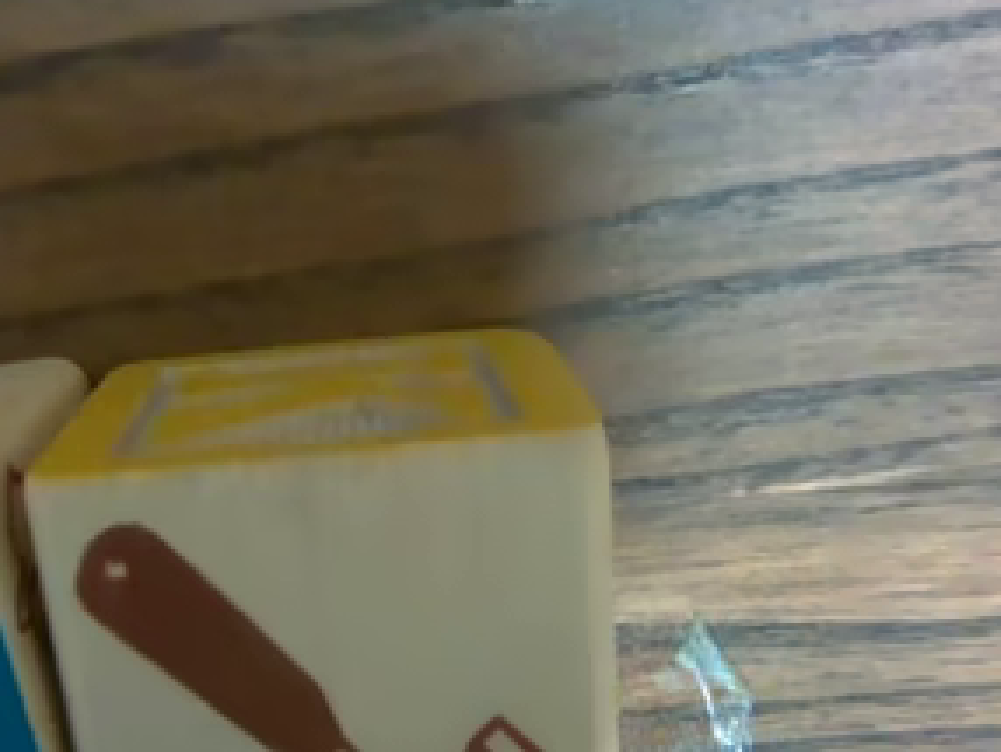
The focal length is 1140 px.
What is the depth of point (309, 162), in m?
0.081
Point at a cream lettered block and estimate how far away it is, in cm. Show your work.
Pixel: (320, 508)
Opposite edges: (62, 673), (609, 623)
Size in the image = √((609 − 62)² + (673 − 623)²) = 549 px
Physical size ≈ 2.9 cm
Depth = focal length × physical size ÷ size in the image = 1140 × 2.9 ÷ 549 = 6.0 cm
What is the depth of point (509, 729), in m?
0.061
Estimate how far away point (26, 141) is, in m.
0.080
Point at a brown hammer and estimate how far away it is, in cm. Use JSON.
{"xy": [155, 599], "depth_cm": 5.8}
